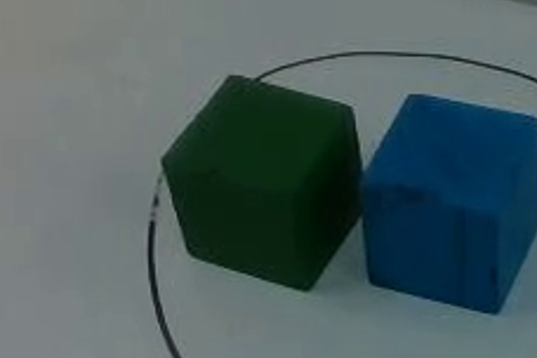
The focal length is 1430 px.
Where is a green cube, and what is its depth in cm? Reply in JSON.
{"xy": [264, 170], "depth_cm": 48.5}
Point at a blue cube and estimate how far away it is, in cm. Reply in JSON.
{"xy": [453, 184], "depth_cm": 47.2}
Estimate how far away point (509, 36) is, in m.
0.611
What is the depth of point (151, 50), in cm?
61.4
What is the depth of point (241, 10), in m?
0.631
